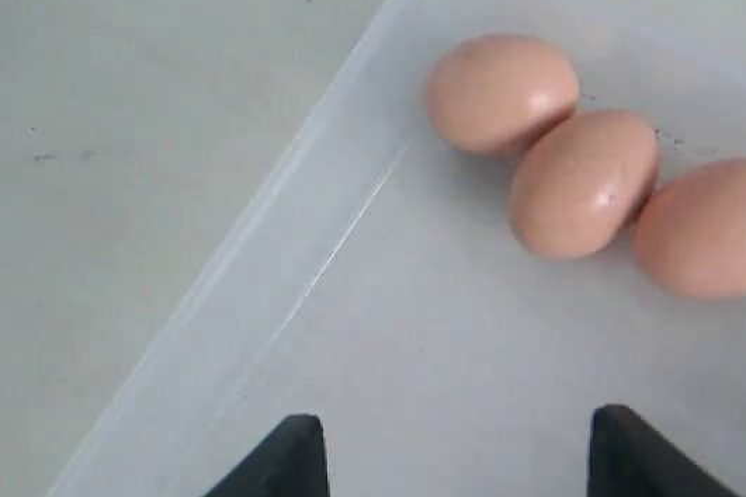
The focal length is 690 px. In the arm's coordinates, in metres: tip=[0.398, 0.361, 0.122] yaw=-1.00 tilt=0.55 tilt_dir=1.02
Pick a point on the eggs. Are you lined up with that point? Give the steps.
Eggs: at (583, 186)
Spot straight below the gripper: (544, 409)
Offset right in the picture ≈ 0.017 m
Offset up in the picture ≈ 0.073 m
Picture right, in the arm's axes = (cos(yaw), sin(yaw)) = (cos(-1.00), sin(-1.00)) = (0.540, -0.841)
Picture up, in the arm's axes = (-sin(yaw), cos(yaw)) = (0.841, 0.540)
Move = offset right × picture right + offset up × picture up = 0.017 × (0.540, -0.841) + 0.073 × (0.841, 0.540) = (0.071, 0.025) m
New position = tip + move = (0.398, 0.361) + (0.071, 0.025) = (0.469, 0.386) m
Distance to move = √(0.071² + 0.025²) = 0.075 m
Lined up (within 0.02 m)? 0.075 ≥ 0.02, so no
